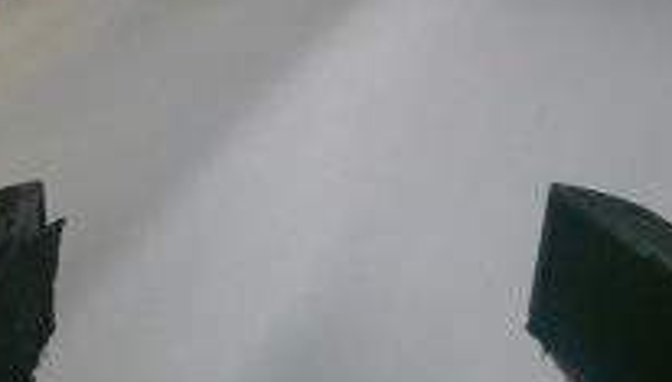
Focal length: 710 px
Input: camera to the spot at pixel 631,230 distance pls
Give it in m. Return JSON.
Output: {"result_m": 0.091}
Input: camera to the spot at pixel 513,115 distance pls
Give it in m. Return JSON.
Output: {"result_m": 0.268}
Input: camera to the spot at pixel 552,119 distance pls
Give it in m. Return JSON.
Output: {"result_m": 0.271}
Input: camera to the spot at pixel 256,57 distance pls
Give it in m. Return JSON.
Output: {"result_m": 0.266}
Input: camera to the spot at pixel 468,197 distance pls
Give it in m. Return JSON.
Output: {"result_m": 0.242}
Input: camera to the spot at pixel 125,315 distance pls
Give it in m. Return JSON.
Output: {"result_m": 0.195}
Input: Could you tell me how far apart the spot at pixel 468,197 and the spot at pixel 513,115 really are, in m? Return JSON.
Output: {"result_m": 0.045}
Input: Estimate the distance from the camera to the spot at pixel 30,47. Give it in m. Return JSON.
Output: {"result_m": 0.250}
